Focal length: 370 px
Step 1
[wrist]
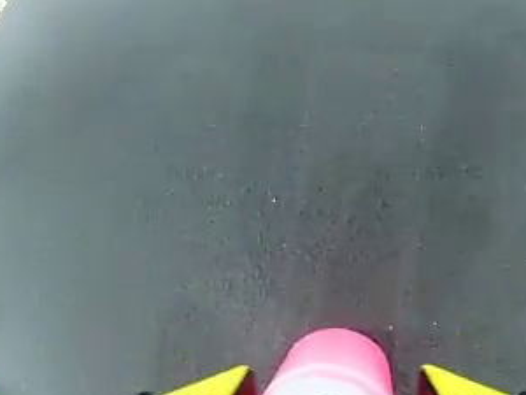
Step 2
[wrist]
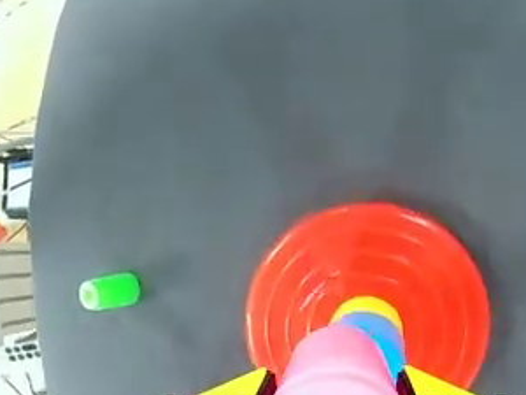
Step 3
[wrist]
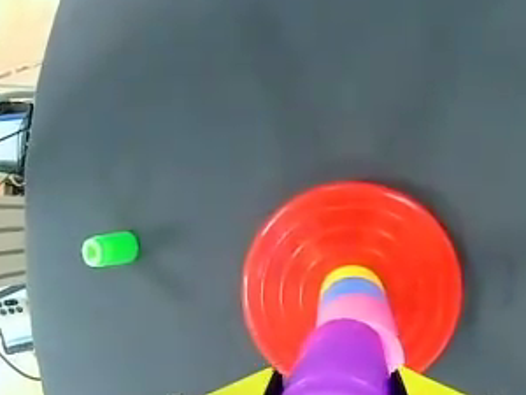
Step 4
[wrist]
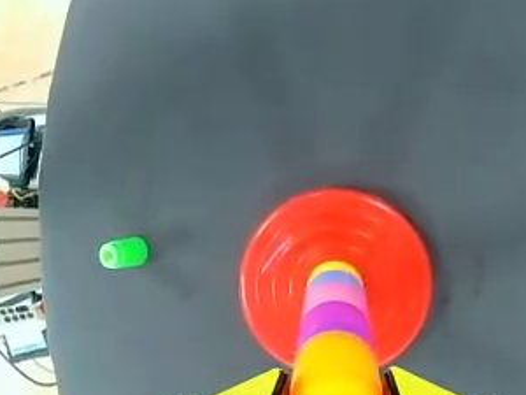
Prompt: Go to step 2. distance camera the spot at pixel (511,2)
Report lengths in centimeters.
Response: 23.4

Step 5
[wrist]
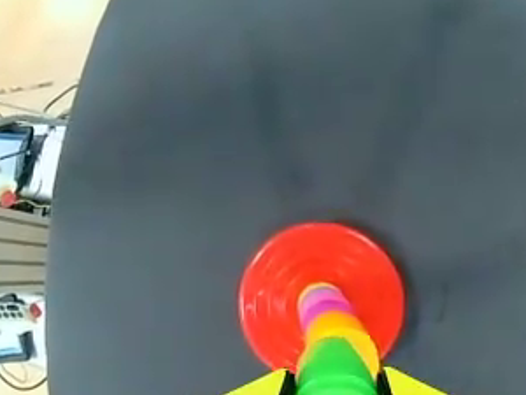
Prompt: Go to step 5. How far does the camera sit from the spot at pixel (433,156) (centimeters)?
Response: 38.7

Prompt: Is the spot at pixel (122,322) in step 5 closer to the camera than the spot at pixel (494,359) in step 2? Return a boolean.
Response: false

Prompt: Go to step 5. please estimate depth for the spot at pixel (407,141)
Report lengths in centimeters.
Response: 39.5

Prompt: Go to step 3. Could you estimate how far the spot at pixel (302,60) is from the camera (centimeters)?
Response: 29.8

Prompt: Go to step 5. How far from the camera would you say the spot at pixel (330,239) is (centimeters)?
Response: 36.6

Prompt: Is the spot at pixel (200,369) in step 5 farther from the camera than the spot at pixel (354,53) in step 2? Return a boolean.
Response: true

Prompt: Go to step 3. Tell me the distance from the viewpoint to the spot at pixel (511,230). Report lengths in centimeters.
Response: 24.8

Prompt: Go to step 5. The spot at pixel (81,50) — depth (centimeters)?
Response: 152.6

